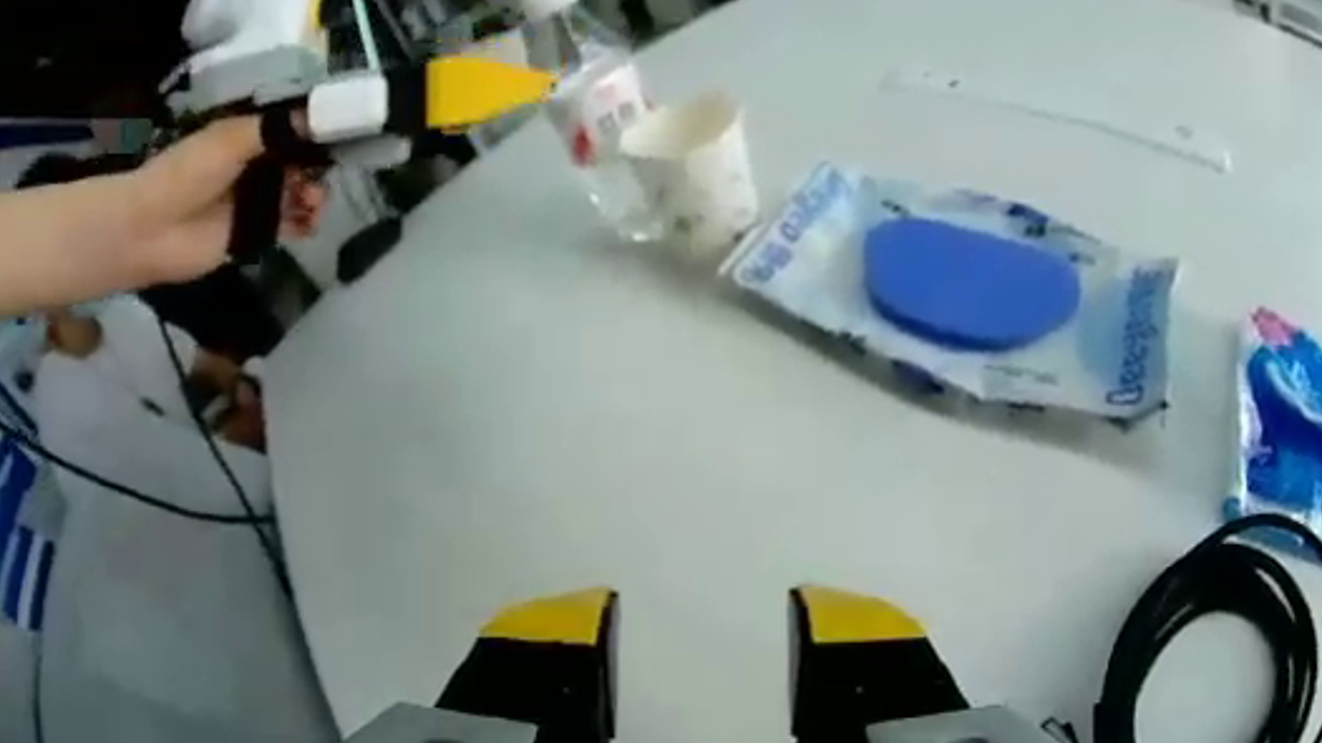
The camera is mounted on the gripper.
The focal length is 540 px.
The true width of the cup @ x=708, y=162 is 54 mm.
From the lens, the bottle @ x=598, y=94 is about 314 mm away.
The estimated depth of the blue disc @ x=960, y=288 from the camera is 213 mm.
